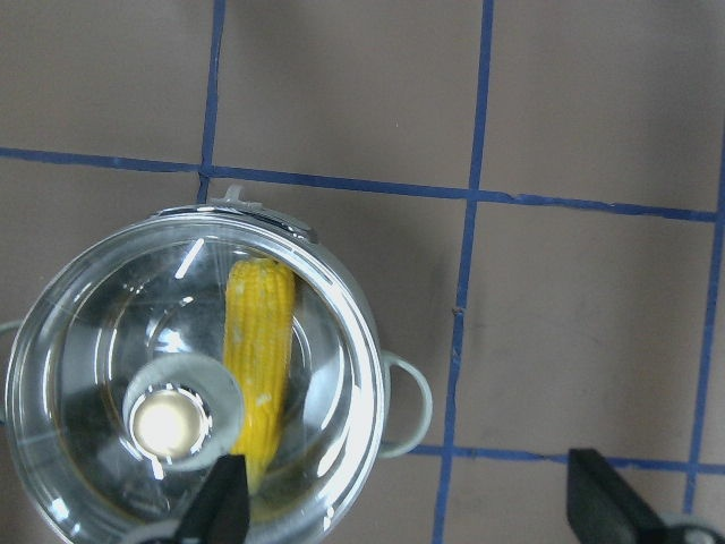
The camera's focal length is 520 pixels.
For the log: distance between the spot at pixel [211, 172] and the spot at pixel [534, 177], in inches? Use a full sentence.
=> Between the spot at pixel [211, 172] and the spot at pixel [534, 177], the distance is 11.6 in.
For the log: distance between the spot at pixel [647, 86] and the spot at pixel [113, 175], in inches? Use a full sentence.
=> Between the spot at pixel [647, 86] and the spot at pixel [113, 175], the distance is 19.4 in.
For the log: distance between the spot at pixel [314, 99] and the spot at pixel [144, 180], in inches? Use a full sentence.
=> Between the spot at pixel [314, 99] and the spot at pixel [144, 180], the distance is 6.6 in.
